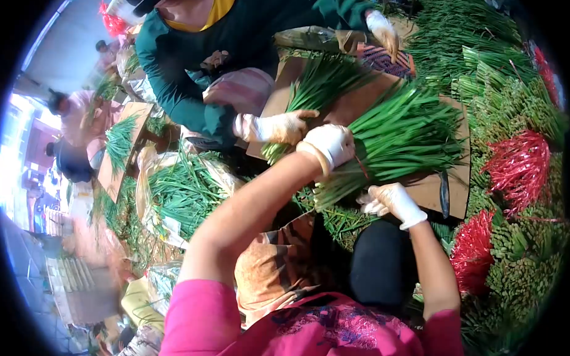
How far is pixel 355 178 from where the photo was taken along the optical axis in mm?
386

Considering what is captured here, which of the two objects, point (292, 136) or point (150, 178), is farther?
point (150, 178)

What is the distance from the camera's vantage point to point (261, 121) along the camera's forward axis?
43.4 centimetres

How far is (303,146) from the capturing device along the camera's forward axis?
318 millimetres

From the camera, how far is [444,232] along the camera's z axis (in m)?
0.483

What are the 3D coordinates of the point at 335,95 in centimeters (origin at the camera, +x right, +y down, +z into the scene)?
(14.5, -23.9, 49.9)

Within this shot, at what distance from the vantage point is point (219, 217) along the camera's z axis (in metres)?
0.237

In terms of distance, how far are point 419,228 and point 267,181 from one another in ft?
0.965

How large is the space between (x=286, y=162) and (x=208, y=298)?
22.4cm

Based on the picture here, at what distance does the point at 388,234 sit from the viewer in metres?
0.366

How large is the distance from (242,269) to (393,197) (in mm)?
362

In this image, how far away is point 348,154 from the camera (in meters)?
0.330

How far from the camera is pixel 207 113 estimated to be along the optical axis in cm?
39.3

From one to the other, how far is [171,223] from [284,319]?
619 mm

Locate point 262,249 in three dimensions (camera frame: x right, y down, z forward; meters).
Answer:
(-0.052, 0.165, 0.411)

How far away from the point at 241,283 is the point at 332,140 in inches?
14.95

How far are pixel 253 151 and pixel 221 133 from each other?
4.68 inches

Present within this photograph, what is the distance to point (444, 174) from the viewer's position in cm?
37.6

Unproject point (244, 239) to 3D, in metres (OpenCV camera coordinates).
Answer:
(-0.054, 0.084, 0.244)
